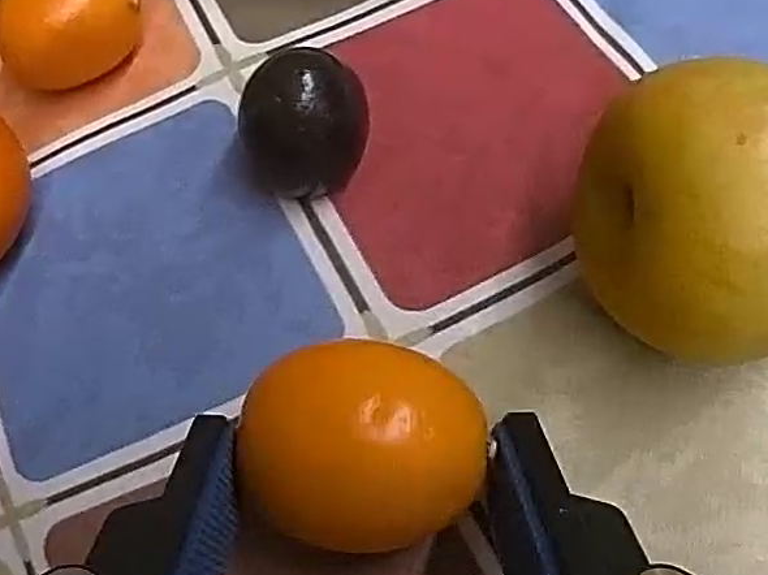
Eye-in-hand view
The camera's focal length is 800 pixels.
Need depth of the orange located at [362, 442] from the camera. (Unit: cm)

10.6 cm

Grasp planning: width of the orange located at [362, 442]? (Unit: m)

0.036 m

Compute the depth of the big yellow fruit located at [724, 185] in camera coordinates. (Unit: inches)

4.0 in

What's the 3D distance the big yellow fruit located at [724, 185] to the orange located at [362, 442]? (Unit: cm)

6.0 cm

